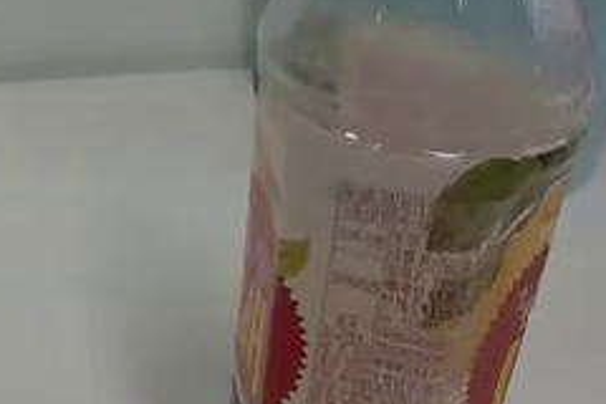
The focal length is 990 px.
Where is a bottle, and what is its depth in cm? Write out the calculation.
Location: (400, 231)
Endpoints: (253, 145), (570, 173)
Span in pixels = sqrt((570 - 253)**2 + (173 - 145)**2) = 318 px
Physical span ~ 6.3 cm
Depth = focal length * physical span / span in pixels = 990 * 6.3 / 318 = 19.6 cm
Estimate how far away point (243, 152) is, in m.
0.448
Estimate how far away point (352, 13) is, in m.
0.173
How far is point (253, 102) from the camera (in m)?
0.491
